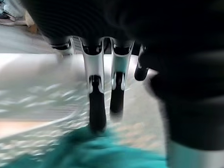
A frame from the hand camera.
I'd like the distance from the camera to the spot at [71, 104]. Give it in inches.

6.2 in

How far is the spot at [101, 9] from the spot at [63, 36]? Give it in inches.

1.2 in

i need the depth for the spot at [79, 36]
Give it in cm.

8.6 cm

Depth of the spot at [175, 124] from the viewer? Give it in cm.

6.1 cm

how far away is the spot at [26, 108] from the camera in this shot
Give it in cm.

12.9 cm

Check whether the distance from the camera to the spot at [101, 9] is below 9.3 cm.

yes

